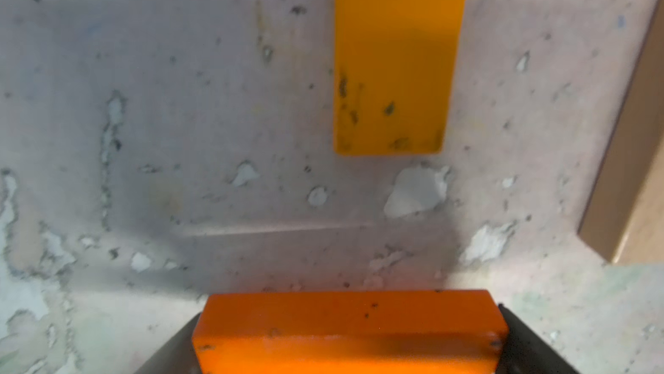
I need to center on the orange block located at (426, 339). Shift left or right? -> Right
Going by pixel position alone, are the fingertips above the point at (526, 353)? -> Yes
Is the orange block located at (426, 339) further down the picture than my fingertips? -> Yes
